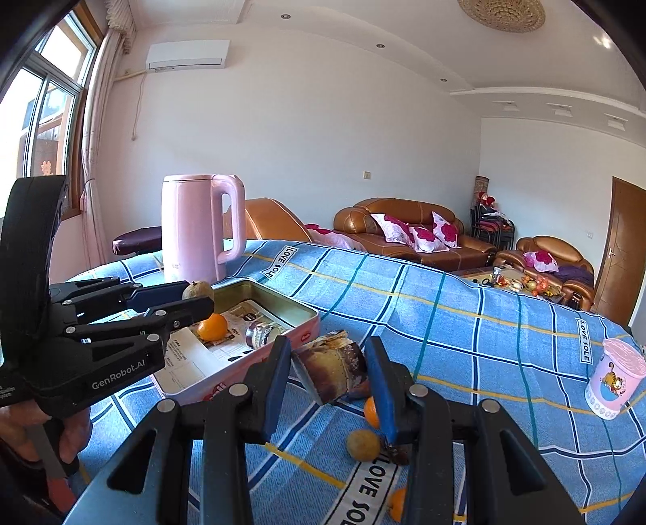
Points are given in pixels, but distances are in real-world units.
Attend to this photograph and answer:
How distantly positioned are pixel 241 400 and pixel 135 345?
0.070 m

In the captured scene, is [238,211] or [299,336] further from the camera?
[238,211]

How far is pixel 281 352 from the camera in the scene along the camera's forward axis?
103mm

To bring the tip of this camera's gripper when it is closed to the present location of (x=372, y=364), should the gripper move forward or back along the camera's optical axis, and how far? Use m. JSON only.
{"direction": "back", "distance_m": 0.030}

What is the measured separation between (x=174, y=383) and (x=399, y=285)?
364 mm

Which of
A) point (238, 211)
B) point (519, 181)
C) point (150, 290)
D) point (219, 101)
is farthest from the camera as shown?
point (519, 181)

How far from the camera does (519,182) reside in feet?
9.455

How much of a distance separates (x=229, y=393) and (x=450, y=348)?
0.314 meters

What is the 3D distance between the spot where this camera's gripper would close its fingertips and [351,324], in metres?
0.229

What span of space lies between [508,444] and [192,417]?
101mm

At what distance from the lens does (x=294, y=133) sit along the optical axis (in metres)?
2.143

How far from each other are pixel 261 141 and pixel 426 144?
2.230m

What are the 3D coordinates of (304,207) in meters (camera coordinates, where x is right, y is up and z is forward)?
(-0.223, 0.726, 2.470)

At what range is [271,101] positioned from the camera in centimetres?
191.2

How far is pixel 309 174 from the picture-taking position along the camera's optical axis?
93.36 inches

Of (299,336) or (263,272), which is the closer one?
(299,336)

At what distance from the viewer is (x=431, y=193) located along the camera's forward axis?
3.158 metres

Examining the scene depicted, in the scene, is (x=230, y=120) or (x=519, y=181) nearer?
(x=230, y=120)

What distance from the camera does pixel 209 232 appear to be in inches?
16.58

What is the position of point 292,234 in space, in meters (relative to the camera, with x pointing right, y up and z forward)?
(-0.167, 0.217, 1.203)

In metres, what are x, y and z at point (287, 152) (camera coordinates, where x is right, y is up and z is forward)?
(-0.379, 1.234, 2.186)

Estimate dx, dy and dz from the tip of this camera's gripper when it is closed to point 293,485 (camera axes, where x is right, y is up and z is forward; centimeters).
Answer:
(-2.5, -11.2, 0.1)

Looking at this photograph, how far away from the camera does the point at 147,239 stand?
57.30 inches

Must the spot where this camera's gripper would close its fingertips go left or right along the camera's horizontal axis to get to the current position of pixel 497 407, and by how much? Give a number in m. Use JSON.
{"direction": "right", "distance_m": 0.056}

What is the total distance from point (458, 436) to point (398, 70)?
366.4 centimetres

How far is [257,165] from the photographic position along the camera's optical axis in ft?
6.916

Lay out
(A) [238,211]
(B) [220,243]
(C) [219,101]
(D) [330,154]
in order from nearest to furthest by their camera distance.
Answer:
(A) [238,211], (B) [220,243], (C) [219,101], (D) [330,154]
